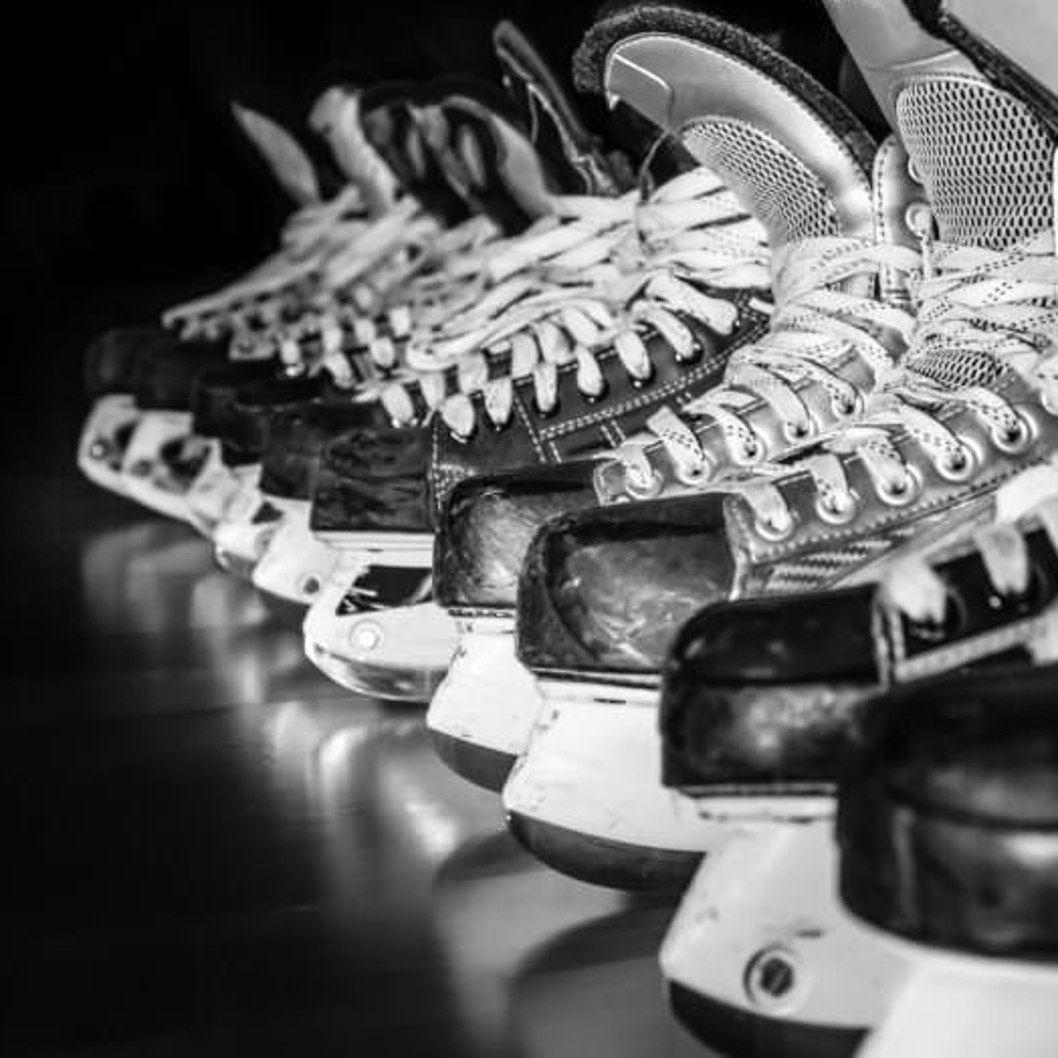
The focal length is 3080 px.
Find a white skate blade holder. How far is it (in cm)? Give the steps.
Pixel: (780, 927)
Edge pixels: (703, 800), (851, 1044)
Size in pixels = √((851 − 703)² + (1044 − 800)²) = 285 px
True size ≈ 6.8 cm
Distance = focal length × true size ÷ size in pixels = 3080 × 6.8 ÷ 285 = 73.5 cm
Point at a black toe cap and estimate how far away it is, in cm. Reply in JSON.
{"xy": [1010, 816], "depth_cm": 62.8}
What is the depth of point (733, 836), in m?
0.758
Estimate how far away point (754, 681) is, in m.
0.735
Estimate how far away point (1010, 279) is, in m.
0.937
